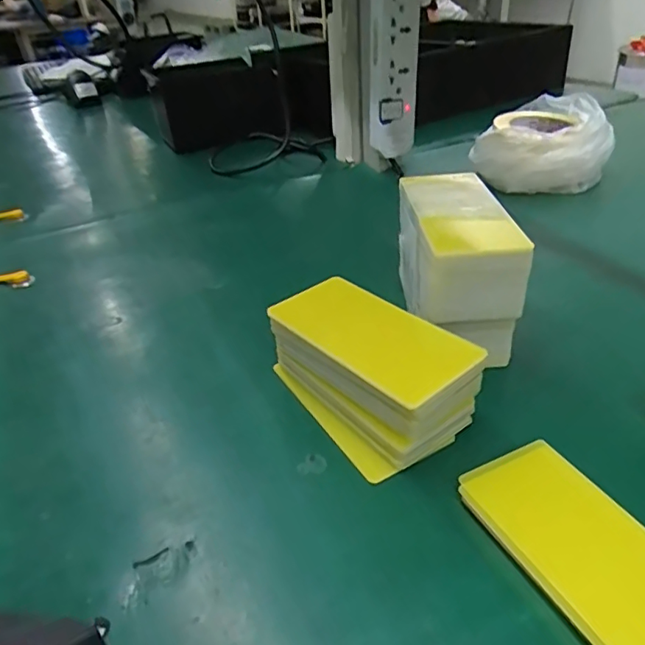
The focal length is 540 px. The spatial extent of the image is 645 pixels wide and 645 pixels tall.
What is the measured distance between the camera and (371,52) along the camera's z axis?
26.84 inches

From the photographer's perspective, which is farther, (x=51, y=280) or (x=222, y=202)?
(x=222, y=202)

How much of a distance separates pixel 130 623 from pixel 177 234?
451mm

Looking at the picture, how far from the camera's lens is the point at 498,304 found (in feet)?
1.251

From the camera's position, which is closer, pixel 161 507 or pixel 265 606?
pixel 265 606

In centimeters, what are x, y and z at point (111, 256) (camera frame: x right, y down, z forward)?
(-23.5, -7.3, 60.1)

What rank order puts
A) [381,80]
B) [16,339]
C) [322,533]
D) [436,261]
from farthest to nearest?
[381,80] → [16,339] → [436,261] → [322,533]

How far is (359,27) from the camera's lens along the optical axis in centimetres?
69.2

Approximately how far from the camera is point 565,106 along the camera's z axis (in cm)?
73.2

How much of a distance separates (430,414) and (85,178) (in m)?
0.732

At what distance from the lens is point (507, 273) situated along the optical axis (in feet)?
1.192

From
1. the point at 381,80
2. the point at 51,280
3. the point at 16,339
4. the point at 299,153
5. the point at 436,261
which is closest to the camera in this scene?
the point at 436,261

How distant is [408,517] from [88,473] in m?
0.209

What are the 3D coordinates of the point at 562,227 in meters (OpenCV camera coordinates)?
(0.269, -0.106, 0.603)

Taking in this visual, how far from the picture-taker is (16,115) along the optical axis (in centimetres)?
128.2

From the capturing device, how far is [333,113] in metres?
0.817

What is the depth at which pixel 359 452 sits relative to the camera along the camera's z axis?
35.1cm

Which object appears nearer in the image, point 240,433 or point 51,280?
point 240,433

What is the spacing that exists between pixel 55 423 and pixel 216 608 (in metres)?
0.201

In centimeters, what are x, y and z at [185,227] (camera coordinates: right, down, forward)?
(-16.8, -11.7, 66.4)

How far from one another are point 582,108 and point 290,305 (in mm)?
531

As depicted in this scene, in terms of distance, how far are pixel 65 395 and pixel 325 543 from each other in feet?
0.806

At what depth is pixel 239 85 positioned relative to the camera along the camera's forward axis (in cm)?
90.0
